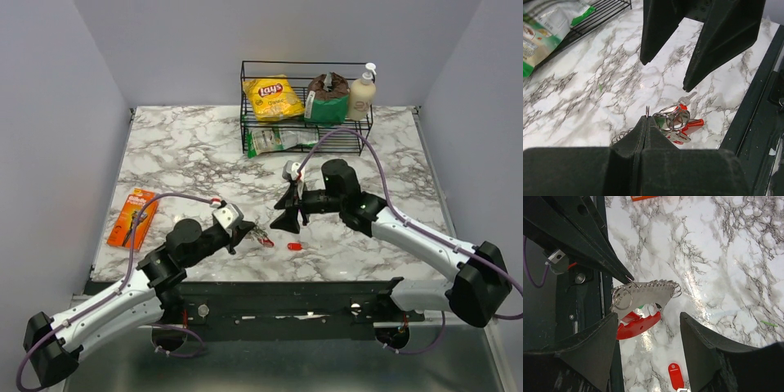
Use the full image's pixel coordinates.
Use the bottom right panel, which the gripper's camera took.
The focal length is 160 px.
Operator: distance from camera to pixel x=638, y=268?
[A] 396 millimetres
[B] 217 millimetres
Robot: [A] 396 millimetres
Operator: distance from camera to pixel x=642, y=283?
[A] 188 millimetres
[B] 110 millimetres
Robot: [A] 188 millimetres
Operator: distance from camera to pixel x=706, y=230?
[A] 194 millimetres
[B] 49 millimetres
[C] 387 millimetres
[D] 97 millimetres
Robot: [C] 387 millimetres
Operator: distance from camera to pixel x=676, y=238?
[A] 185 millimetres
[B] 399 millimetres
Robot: [B] 399 millimetres
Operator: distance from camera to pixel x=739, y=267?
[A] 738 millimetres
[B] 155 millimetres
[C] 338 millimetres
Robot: [C] 338 millimetres
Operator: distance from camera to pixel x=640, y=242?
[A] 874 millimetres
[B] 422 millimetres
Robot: [B] 422 millimetres
